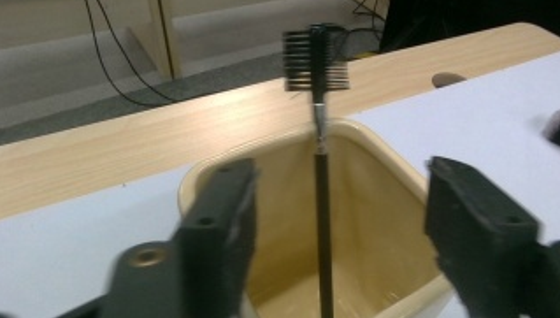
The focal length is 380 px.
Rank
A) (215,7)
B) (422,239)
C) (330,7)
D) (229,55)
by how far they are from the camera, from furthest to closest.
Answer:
(330,7) > (229,55) > (215,7) > (422,239)

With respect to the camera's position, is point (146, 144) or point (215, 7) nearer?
point (146, 144)

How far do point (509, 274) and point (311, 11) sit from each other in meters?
1.890

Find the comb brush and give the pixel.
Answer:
[322, 190]

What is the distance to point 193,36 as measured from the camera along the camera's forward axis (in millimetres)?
1580

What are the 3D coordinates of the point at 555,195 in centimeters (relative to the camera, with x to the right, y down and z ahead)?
(21.3, 2.8, 27.8)

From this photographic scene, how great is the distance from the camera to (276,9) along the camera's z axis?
176.0cm

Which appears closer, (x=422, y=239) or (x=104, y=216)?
(x=422, y=239)

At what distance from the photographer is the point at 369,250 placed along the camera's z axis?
182mm

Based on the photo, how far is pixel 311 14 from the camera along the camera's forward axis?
1811 mm

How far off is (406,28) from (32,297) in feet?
4.633

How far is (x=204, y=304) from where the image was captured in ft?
0.247

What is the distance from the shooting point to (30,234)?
23.6cm

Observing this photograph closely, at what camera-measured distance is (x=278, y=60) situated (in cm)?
166.7

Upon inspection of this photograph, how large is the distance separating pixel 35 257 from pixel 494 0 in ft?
4.461

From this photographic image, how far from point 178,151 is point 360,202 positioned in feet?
0.632

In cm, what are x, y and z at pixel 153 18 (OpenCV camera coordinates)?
(-41.5, -46.4, 129.3)

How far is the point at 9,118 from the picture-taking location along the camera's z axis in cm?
128.5
